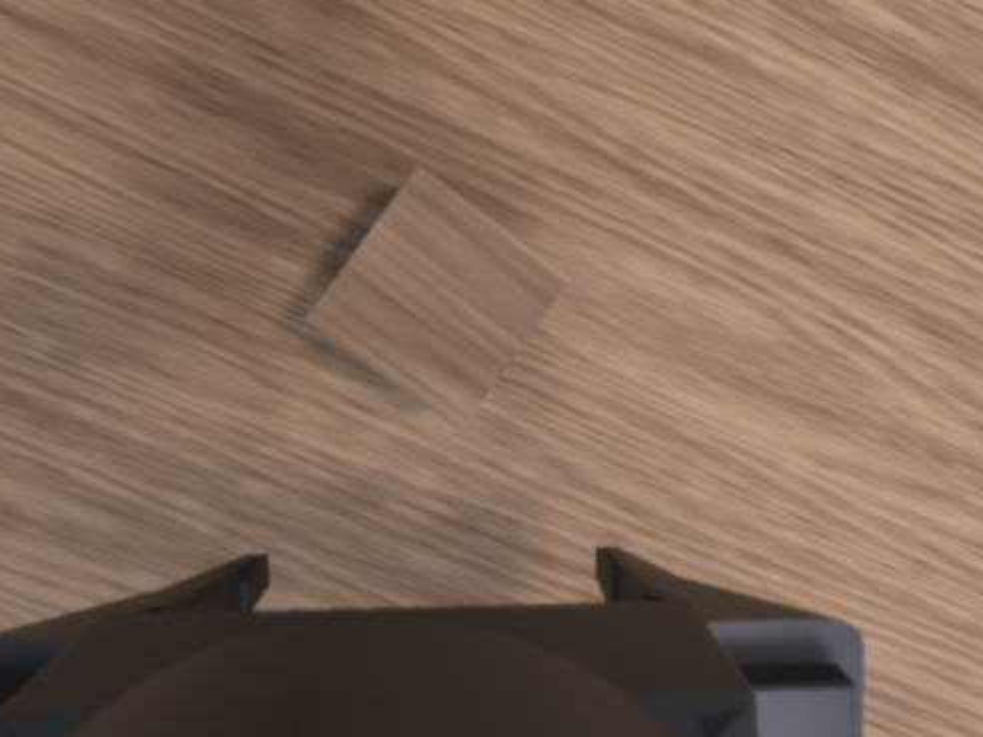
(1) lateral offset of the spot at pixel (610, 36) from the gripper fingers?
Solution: 4 cm to the right.
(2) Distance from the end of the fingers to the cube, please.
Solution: Around 5 cm.
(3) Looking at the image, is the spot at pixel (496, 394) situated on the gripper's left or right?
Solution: Right.
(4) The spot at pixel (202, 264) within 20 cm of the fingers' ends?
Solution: Yep.
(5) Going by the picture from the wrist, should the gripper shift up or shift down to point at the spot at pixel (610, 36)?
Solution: Up.
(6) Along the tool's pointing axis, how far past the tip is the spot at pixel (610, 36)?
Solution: Around 5 cm.
